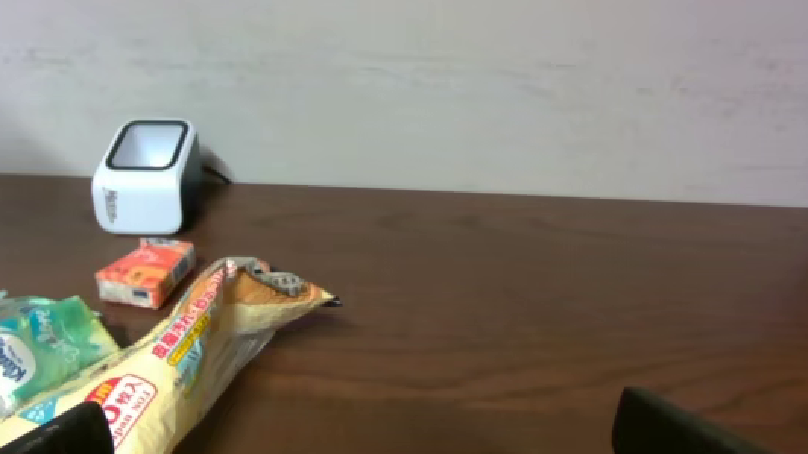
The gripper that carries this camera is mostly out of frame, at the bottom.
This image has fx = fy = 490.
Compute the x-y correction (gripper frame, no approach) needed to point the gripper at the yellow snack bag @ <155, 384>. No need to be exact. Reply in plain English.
In the gripper's frame, pointing the fingers straight at the yellow snack bag @ <155, 384> calls for a shift of 0.09m to the left and 0.08m down.
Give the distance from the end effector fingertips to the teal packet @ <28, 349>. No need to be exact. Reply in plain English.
Measured at the fingertips, my distance to the teal packet @ <28, 349> is 0.27m.
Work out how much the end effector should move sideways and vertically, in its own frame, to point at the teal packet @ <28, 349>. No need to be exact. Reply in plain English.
To center the teal packet @ <28, 349> on the tool axis, the gripper moves 0.19m to the left and 0.09m down.
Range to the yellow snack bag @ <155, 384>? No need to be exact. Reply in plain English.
The estimated depth of the yellow snack bag from the camera is 0.23m.
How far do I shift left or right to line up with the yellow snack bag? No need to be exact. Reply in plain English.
Taken left-right from the claw, the yellow snack bag is located 0.09m to the left.
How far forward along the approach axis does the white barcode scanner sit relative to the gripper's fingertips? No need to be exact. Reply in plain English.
The fingertips would draw even with the white barcode scanner after a forward move of 0.40m.
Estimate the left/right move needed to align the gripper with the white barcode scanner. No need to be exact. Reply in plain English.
Taken left-right from the claw, the white barcode scanner is located 0.20m to the left.
